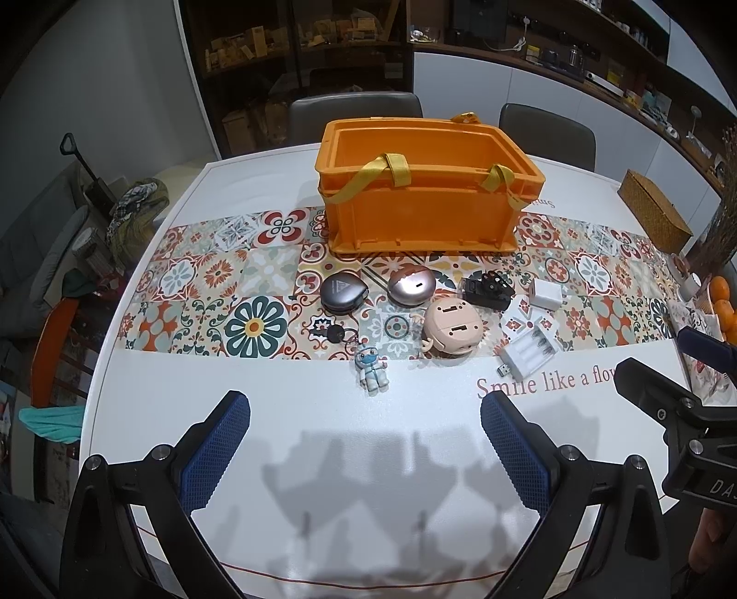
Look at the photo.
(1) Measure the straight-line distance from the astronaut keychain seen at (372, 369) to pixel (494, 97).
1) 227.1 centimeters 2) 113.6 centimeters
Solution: 2)
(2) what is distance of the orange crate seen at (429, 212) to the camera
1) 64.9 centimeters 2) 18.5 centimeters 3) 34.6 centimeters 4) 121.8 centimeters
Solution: 3)
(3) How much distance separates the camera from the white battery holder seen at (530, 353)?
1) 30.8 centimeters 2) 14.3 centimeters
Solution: 1)
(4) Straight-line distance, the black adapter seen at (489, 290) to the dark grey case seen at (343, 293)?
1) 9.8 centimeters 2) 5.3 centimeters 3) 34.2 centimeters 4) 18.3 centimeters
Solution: 4)
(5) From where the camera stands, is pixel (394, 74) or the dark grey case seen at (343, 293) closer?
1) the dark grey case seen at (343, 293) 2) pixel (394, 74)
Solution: 1)
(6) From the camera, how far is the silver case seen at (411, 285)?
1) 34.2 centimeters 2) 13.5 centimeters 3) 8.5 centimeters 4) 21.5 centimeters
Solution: 1)
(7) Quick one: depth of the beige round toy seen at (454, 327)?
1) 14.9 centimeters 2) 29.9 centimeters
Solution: 2)
